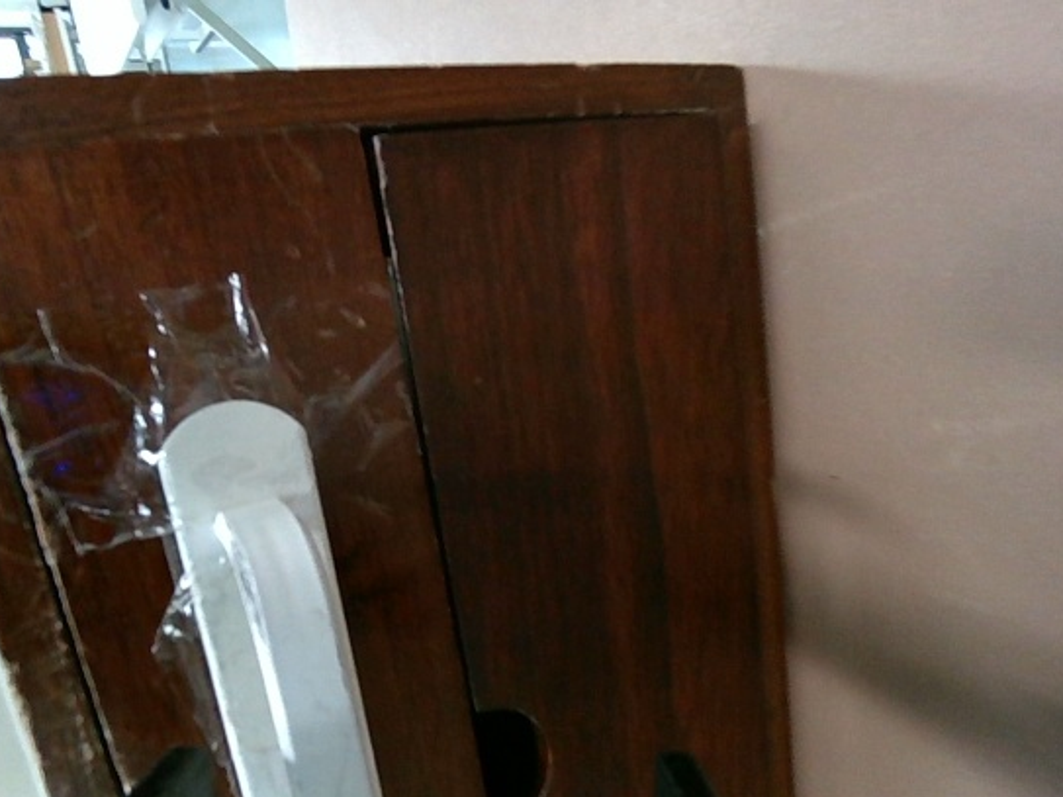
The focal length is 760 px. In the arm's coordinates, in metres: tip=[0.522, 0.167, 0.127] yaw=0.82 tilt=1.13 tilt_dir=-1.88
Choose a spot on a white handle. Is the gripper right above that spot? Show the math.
White handle: at (237, 478)
Spot straight below the gripper: (867, 534)
Gap right in the picture ≈ -0.041 m
Gap up in the picture ≈ 0.047 m
Picture right, in the arm's axes = (cos(yaw), sin(yaw)) = (cos(0.82), sin(0.82)) = (0.682, 0.731)
Picture up, in the arm's axes = (-sin(yaw), cos(yaw)) = (-0.731, 0.682)
Move = gap right · picture right + gap up · picture up = -0.041 · (0.682, 0.731) + 0.047 · (-0.731, 0.682) = (-0.062, 0.002) m
Goal = tip + move = (0.522, 0.167) + (-0.062, 0.002) = (0.460, 0.169) m
Distance to move = √((-0.062)² + 0.002²) = 0.062 m
Lined up (within 0.02 m)? 0.062 ≥ 0.02, so no
